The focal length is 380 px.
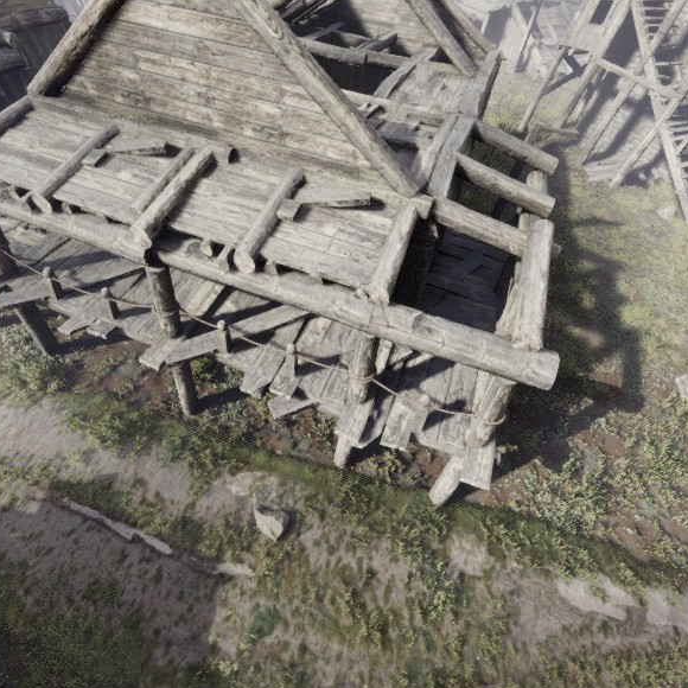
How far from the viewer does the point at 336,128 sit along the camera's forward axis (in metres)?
6.54

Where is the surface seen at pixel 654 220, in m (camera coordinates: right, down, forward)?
(14.99, -6.02, 18.91)

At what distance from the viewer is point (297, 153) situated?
711cm

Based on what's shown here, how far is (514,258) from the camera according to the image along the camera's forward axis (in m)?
9.45

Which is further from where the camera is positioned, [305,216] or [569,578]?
[569,578]

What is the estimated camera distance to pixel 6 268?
337 inches

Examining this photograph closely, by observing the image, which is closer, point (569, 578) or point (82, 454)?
point (569, 578)

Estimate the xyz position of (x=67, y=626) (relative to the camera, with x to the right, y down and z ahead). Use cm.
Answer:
(-503, 513, 675)

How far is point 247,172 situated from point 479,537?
9279 mm

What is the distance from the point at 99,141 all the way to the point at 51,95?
2183mm

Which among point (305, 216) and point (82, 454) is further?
point (82, 454)

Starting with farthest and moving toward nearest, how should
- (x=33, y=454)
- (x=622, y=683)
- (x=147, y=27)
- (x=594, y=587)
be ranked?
(x=33, y=454), (x=594, y=587), (x=622, y=683), (x=147, y=27)

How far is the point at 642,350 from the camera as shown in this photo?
1320 cm

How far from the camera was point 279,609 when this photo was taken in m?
7.55

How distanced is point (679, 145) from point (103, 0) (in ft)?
74.9

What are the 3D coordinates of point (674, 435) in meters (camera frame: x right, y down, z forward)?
(9.26, 2.58, 11.04)

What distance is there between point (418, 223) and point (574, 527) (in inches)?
302

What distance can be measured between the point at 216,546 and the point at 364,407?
445cm

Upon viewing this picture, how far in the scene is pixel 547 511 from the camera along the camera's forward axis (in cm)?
958

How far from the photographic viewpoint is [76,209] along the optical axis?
6872 millimetres

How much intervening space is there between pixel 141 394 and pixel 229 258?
6.21 metres

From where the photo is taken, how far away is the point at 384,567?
8.19 meters

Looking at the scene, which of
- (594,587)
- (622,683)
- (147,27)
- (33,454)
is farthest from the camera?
(33,454)
